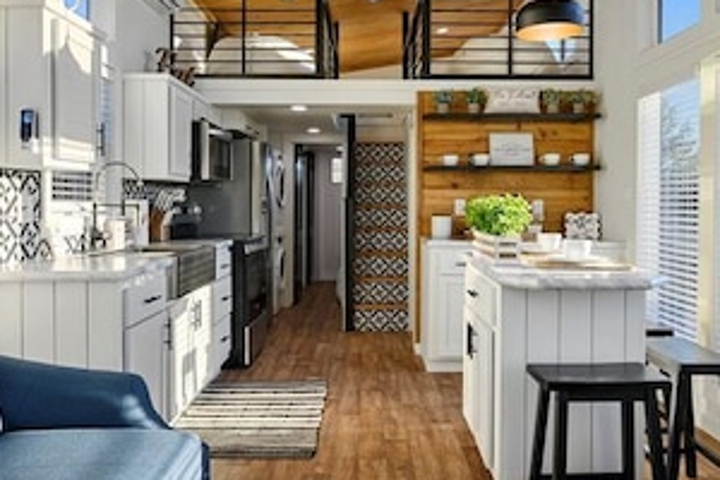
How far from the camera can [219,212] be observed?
6261 millimetres

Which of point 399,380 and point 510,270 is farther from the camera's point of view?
point 399,380

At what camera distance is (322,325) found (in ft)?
24.0

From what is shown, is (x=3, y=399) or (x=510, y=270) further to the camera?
(x=510, y=270)

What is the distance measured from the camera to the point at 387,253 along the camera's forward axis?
713cm

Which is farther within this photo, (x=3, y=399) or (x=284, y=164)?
(x=284, y=164)

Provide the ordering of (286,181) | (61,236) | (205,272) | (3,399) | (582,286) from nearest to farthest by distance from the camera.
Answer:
(3,399), (582,286), (61,236), (205,272), (286,181)

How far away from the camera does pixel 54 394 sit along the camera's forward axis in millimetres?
2293

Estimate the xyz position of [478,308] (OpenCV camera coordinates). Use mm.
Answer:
(576, 326, 3359)

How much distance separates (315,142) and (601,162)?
16.7 feet

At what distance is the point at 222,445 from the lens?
3.60m

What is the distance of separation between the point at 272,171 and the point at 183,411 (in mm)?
4062

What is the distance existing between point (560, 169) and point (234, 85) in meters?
2.74

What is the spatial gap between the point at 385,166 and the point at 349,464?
15.1ft

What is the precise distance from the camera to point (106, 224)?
4.22 meters

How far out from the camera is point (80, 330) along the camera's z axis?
2875 millimetres

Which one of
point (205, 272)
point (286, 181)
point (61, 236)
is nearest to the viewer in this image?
point (61, 236)

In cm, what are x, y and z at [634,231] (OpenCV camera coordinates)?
(193, -6, 483)

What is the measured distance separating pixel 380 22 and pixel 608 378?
24.2 feet

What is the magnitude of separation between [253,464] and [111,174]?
6.93 feet

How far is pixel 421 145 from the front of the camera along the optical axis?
18.4 ft

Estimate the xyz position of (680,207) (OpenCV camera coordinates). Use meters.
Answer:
(1.97, -0.20, 4.22)

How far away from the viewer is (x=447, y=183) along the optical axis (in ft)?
18.5
